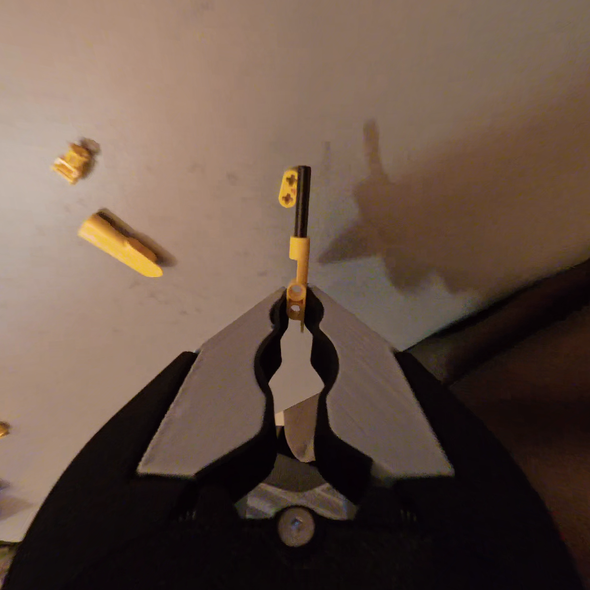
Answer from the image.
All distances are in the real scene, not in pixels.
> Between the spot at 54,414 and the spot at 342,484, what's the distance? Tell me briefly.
That's roughly 294mm.
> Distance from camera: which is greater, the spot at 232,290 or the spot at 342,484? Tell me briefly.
That's the spot at 232,290.
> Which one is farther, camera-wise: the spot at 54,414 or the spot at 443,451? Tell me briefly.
That's the spot at 54,414.
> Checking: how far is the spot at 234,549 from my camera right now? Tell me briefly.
Close to 46mm.
